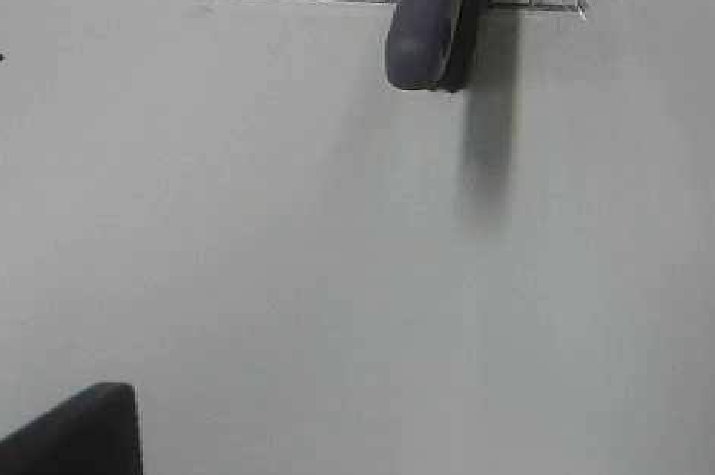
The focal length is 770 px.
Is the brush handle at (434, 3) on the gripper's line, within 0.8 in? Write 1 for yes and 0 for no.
0
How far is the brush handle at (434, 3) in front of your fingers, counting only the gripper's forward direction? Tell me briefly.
10.3 in in the pointing direction.
